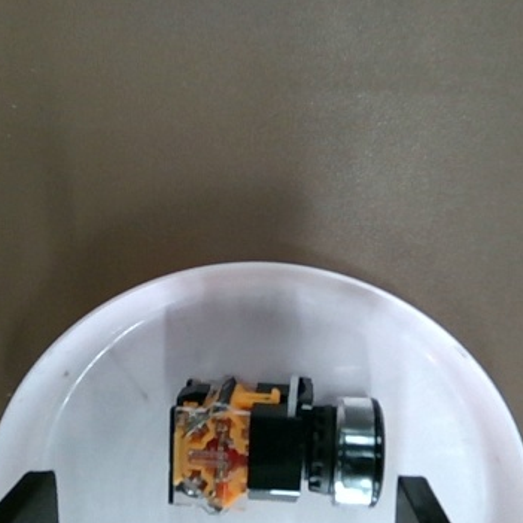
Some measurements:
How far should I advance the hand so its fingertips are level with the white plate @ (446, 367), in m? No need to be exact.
0.03 meters
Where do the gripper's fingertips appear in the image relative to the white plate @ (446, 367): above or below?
below
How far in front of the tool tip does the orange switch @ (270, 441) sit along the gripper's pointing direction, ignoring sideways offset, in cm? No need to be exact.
1 centimeter
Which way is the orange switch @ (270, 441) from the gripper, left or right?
right
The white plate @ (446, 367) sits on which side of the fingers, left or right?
right
